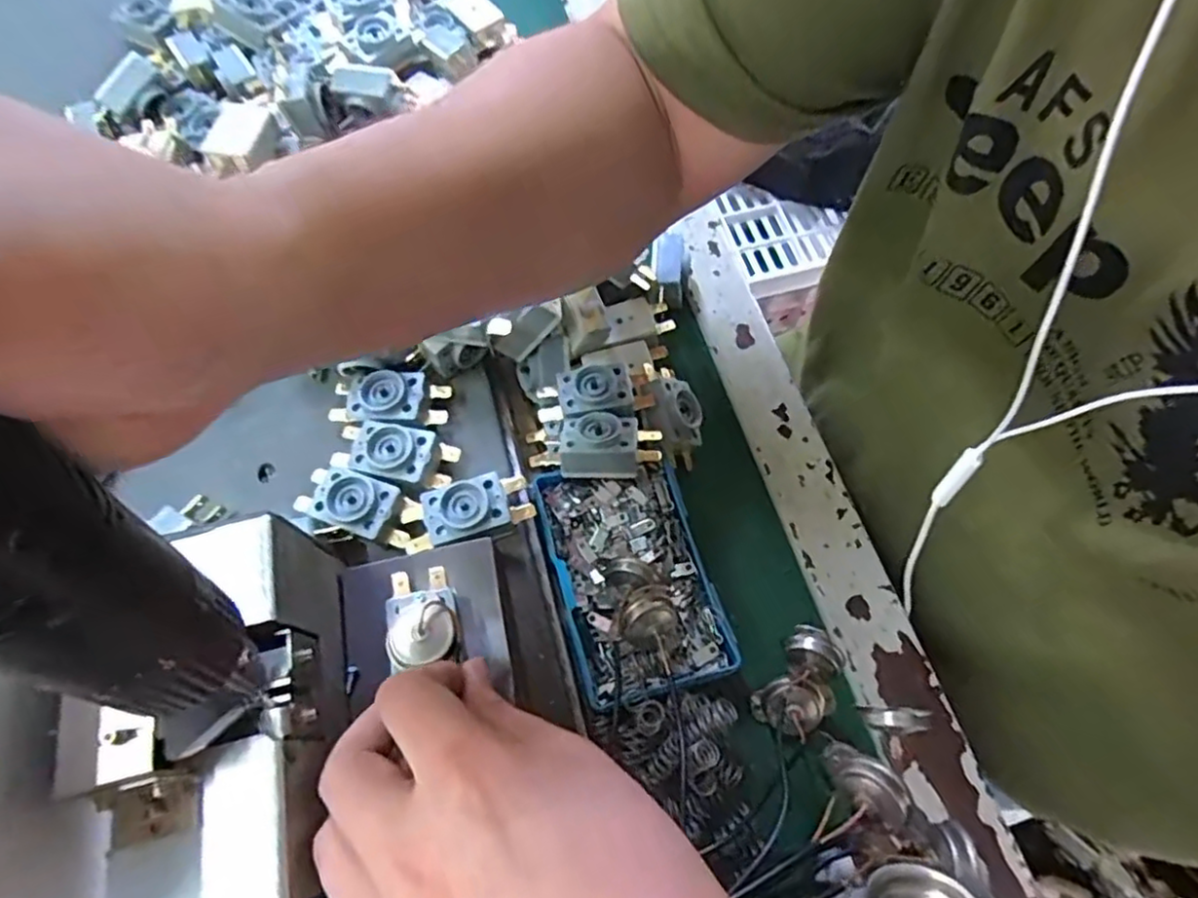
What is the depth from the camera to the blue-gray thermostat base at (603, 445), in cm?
33.2
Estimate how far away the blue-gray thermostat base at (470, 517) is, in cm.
30.9
